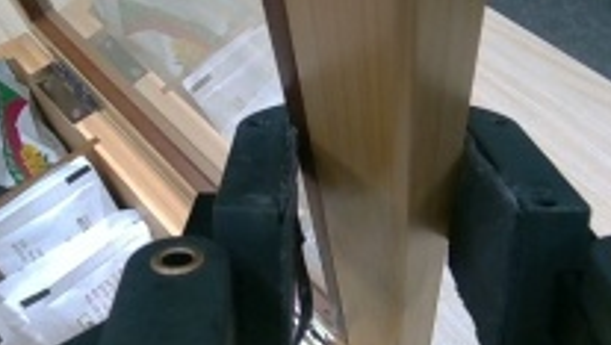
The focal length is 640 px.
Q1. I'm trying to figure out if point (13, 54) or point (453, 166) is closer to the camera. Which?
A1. Point (453, 166)

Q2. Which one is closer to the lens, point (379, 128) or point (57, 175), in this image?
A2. Point (379, 128)

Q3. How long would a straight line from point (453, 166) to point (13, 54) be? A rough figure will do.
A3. 252 mm

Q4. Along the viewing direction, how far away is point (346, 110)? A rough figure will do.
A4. 81 mm

